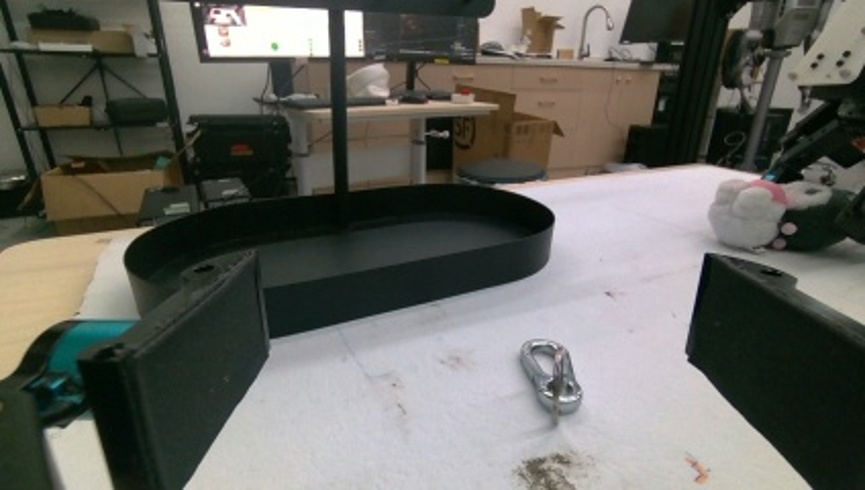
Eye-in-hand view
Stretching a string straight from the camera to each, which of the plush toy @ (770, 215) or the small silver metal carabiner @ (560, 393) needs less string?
the small silver metal carabiner
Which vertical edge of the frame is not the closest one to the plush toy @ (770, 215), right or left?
left
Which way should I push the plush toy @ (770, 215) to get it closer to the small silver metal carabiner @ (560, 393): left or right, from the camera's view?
left
